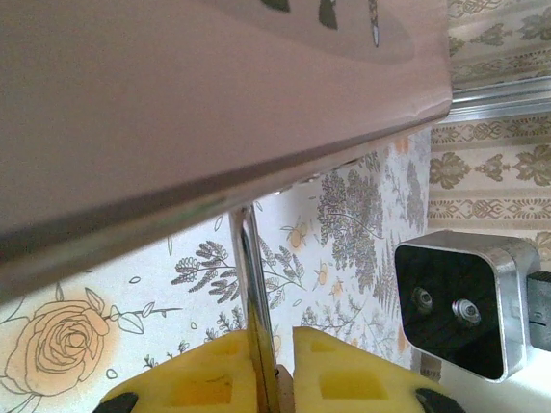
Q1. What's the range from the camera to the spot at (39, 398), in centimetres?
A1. 9.8

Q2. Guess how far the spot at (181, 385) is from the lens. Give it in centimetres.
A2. 6.9

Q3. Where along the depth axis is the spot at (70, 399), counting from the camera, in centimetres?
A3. 10.6

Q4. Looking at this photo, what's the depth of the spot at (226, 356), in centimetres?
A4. 7.6

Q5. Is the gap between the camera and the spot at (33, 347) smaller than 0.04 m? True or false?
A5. False

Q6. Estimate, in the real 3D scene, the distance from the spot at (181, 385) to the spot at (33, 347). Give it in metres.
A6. 0.055

